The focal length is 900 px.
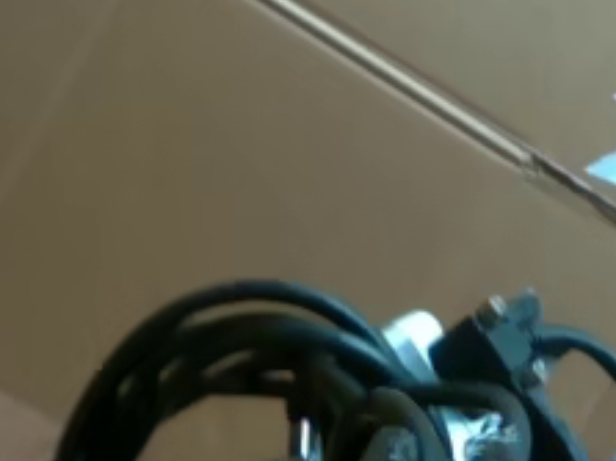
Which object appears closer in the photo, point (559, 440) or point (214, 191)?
point (559, 440)

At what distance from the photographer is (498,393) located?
0.666ft

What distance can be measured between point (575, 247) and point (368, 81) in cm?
23.7

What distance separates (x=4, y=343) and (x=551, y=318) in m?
0.493

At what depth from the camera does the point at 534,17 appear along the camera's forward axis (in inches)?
29.68

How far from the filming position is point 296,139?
80.0cm

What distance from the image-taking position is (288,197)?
2.658 ft

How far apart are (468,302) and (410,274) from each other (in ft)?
0.191

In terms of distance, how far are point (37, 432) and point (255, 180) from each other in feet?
0.965

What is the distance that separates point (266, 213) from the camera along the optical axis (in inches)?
32.10

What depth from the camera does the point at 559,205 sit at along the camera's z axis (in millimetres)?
781

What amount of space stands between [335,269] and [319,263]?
1.6cm

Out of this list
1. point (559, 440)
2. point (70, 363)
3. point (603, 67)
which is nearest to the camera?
point (559, 440)

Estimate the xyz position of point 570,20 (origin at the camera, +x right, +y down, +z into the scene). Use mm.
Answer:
(229, -183, 750)

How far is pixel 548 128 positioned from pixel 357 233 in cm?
19.3

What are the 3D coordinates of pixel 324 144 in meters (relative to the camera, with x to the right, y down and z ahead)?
(0.017, -0.076, 0.797)

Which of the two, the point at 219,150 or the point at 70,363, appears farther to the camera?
the point at 70,363

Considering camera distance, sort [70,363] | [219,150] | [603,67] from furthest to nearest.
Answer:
[70,363], [219,150], [603,67]

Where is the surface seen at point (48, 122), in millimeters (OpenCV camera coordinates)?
(-222, -96, 828)

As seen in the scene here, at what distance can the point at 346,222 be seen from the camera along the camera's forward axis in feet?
2.648

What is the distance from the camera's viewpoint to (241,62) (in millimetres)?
794

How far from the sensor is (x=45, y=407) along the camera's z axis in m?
0.876
